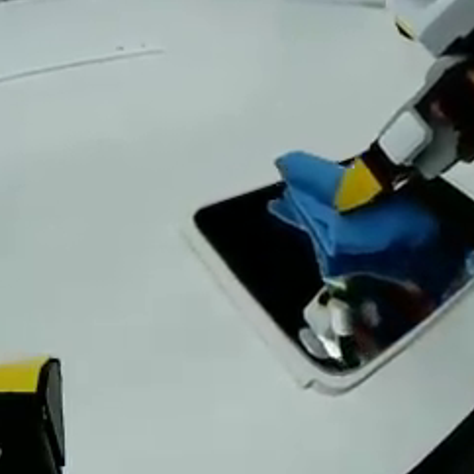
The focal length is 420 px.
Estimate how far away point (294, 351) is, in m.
0.224
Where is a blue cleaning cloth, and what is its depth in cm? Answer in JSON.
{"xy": [390, 239], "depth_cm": 28.8}
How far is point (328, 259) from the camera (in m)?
0.283
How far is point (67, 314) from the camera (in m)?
0.219
